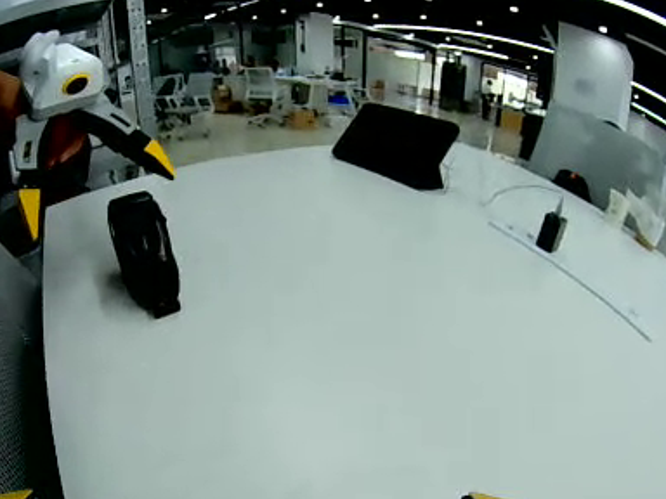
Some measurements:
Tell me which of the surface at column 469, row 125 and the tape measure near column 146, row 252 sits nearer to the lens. the tape measure near column 146, row 252
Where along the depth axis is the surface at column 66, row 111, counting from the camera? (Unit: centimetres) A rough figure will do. approximately 28 centimetres
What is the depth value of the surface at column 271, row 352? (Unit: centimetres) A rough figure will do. approximately 25 centimetres
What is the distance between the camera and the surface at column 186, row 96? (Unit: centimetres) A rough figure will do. approximately 426 centimetres
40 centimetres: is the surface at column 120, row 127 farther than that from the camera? no
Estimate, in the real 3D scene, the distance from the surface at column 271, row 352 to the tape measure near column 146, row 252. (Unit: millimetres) approximately 131 millimetres
